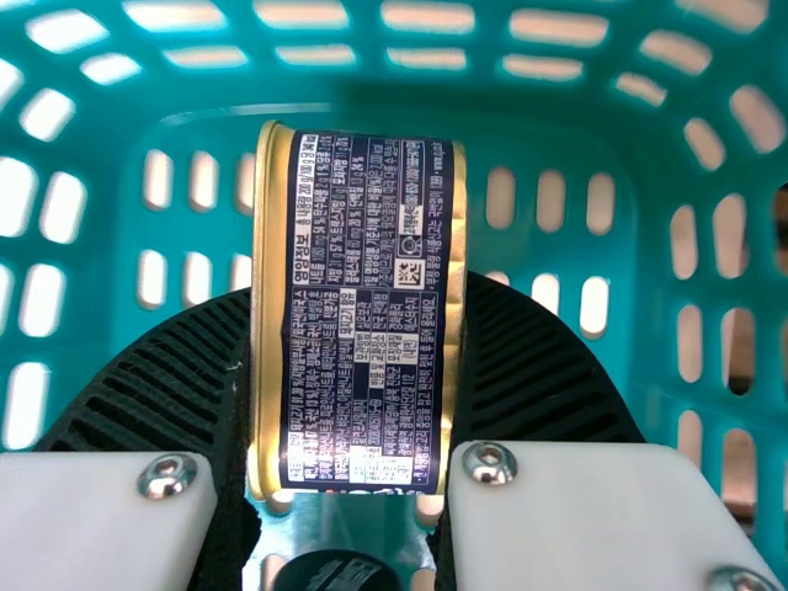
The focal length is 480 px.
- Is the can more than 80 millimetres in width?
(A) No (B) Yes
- (A)
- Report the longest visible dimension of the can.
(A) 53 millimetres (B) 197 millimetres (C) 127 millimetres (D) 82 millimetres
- (D)
